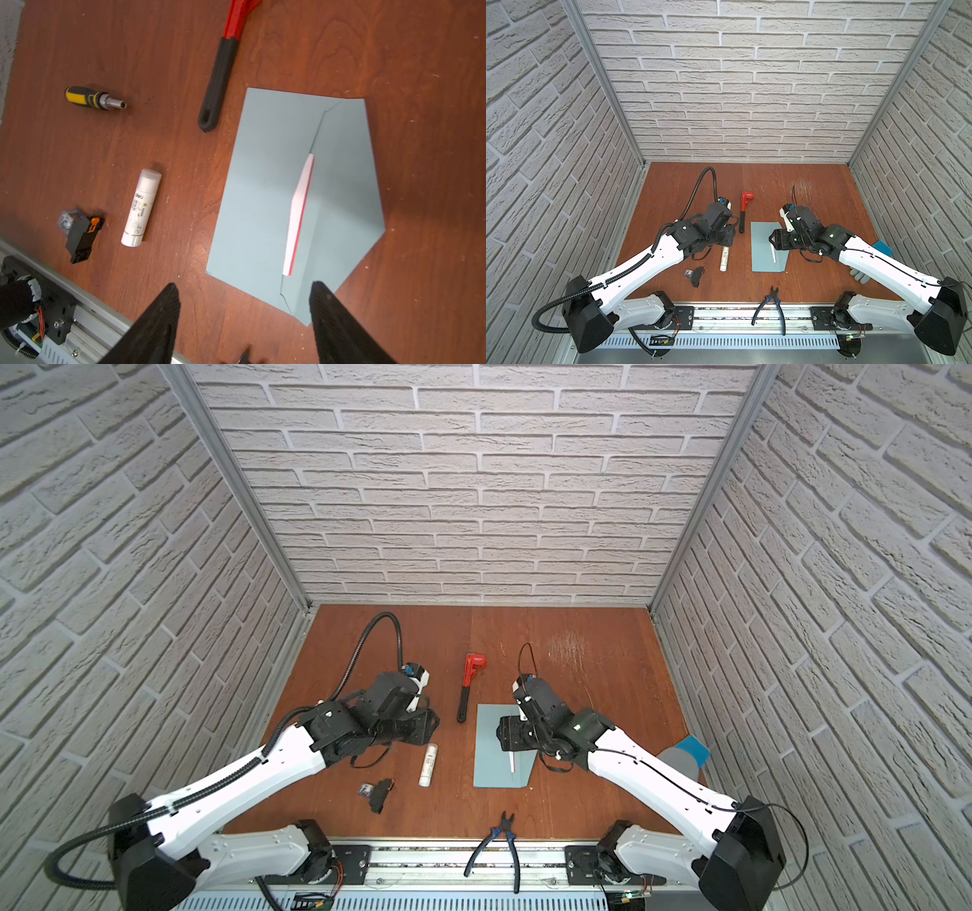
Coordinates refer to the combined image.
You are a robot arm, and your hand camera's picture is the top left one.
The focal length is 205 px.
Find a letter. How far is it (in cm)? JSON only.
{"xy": [298, 214], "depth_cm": 22.3}
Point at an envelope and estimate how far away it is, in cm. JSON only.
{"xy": [264, 189], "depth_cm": 23.8}
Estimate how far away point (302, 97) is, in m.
0.229
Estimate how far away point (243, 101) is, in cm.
25.4
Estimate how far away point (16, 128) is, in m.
0.428
